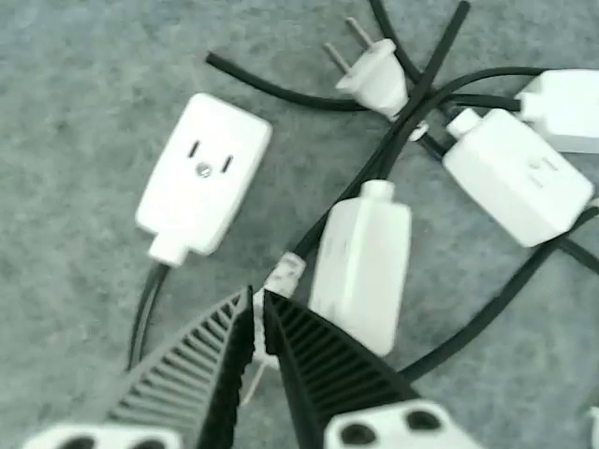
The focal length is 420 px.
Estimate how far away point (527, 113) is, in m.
0.17
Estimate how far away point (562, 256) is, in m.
0.18
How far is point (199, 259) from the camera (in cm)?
15.5
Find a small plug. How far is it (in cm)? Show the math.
Location: (375, 79)
Opposite edges: (352, 95), (386, 39)
Span in pixels = sqrt((386 - 352)^2 + (95 - 39)^2) = 66 px
True span: about 2.4 cm
Distance = focal length * true span / span in pixels = 420 * 2.4 / 66 = 15.3 cm
